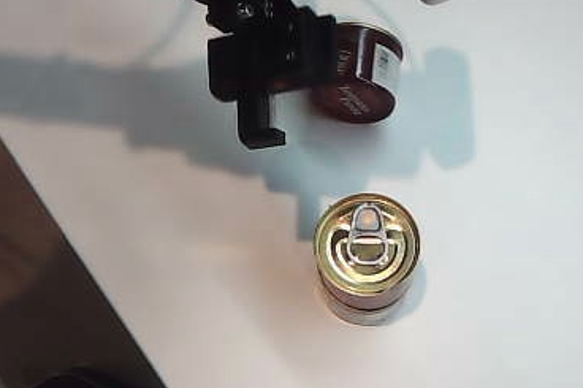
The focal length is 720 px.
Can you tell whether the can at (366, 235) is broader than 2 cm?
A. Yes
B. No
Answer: A. Yes
